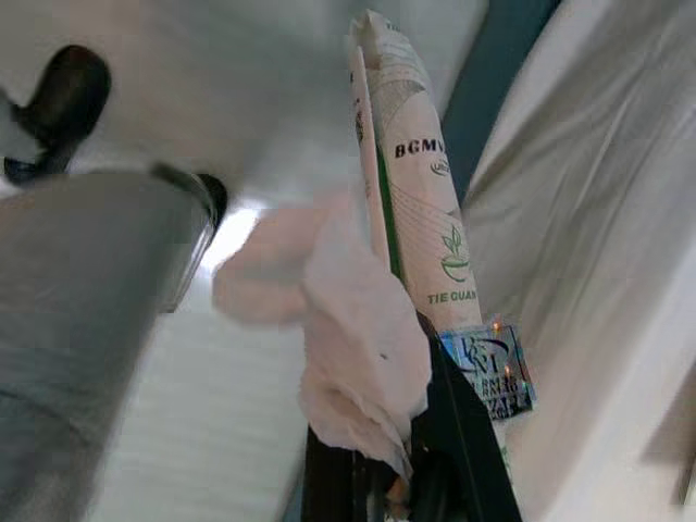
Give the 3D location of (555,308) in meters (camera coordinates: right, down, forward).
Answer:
(0.138, 0.035, 0.294)

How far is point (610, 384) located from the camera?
9.64 inches

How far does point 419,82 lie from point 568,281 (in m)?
0.201

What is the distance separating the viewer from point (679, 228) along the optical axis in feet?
0.767

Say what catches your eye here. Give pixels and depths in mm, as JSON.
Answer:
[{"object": "crumpled white tissue", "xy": [355, 353], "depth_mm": 67}, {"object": "packet", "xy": [420, 207], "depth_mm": 129}]

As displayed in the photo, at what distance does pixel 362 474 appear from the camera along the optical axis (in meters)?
0.065

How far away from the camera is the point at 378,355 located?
6.8 cm

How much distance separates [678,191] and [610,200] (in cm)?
4.2

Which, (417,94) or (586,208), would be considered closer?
(417,94)

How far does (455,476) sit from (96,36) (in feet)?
2.302

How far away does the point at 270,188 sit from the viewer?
2.100 feet

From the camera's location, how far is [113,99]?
0.585m

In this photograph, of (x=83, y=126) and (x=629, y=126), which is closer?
(x=629, y=126)

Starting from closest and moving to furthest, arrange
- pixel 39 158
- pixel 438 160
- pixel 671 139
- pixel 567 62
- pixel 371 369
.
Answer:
1. pixel 371 369
2. pixel 438 160
3. pixel 671 139
4. pixel 567 62
5. pixel 39 158

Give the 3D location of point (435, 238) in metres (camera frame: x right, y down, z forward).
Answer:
(0.025, -0.005, 0.125)

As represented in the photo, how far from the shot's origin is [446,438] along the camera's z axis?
67 mm

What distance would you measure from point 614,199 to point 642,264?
1.97 inches

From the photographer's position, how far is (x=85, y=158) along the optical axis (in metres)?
0.589
